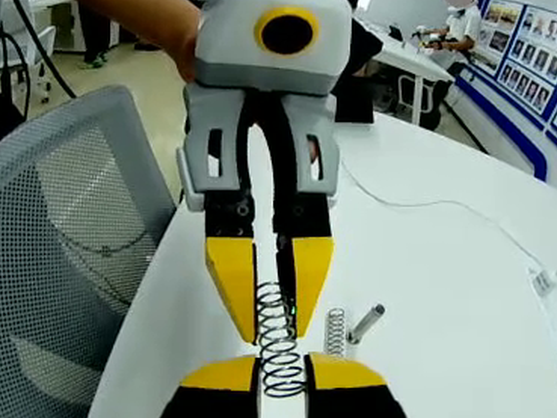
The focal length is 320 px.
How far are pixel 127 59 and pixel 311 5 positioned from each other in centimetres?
354.8

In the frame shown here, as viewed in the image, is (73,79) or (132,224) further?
(73,79)

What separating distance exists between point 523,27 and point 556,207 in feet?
10.179

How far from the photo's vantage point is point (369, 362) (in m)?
0.274

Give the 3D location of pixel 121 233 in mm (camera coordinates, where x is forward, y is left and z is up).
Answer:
(322, 174, -27)

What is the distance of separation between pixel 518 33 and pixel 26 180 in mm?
4068

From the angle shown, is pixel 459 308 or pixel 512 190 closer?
pixel 459 308

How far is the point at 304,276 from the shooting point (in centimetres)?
14.7

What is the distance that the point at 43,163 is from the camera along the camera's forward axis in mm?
218

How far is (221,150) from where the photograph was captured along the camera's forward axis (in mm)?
149

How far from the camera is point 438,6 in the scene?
340.9 centimetres

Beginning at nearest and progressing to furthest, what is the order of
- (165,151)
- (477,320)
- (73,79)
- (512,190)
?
(477,320) → (512,190) → (165,151) → (73,79)

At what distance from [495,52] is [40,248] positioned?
14.051 ft

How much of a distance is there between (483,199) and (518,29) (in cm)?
346.6

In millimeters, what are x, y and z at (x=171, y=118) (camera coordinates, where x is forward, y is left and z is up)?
(2095, 757, 636)

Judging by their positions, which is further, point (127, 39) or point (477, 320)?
point (127, 39)

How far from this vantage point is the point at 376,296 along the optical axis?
0.338 metres

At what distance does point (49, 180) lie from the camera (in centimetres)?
22.7

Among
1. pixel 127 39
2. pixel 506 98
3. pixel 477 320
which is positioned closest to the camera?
pixel 477 320

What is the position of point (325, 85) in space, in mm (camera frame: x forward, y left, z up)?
(162, -25, 67)

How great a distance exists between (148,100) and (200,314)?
7.774ft

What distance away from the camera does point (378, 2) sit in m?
3.597

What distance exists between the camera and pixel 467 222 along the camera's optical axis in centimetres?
49.7
